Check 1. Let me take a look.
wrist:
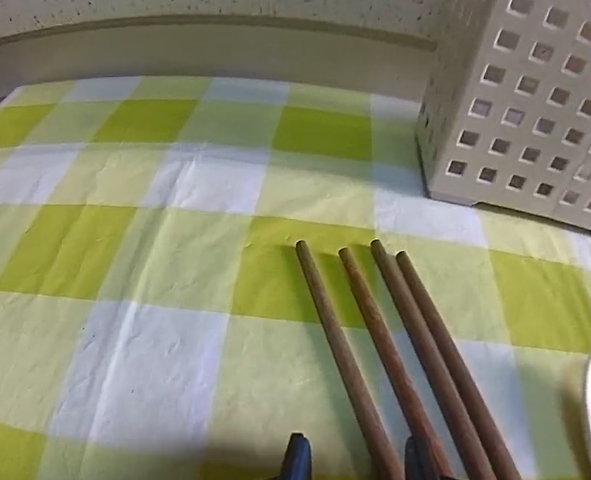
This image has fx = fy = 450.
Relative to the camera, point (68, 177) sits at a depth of 9.0 inches.
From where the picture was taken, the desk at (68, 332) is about 6.2 inches away.
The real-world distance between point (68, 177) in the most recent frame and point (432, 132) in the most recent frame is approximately 7.8 inches.
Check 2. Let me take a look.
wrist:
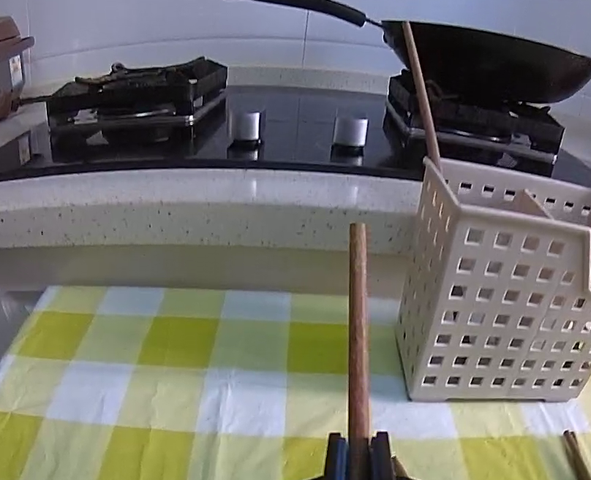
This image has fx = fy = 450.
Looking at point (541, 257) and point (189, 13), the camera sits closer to point (541, 257).
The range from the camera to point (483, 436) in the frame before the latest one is 5.3 inches.
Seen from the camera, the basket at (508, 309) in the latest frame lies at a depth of 9.6 inches.
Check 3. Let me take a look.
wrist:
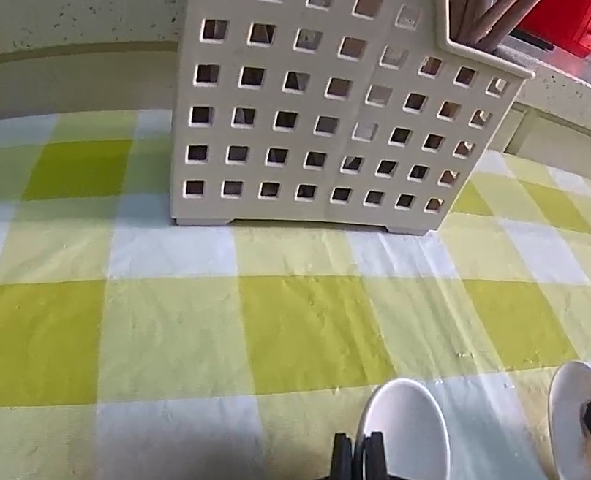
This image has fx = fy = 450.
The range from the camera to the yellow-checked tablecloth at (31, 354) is 5.8 inches.
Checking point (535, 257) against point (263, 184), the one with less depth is point (263, 184).
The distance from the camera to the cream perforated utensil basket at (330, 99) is 6.9 inches.
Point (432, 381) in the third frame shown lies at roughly 6.7 inches from the camera.
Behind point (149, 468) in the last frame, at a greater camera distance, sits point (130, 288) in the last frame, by 2.1 inches.
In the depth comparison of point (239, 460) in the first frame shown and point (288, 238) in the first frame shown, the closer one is point (239, 460) in the first frame shown.
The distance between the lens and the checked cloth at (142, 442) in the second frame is 9.9 inches.
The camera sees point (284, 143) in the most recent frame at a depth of 7.4 inches.
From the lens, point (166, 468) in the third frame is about 4.9 inches away.
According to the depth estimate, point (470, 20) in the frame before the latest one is 30.8 inches from the camera.
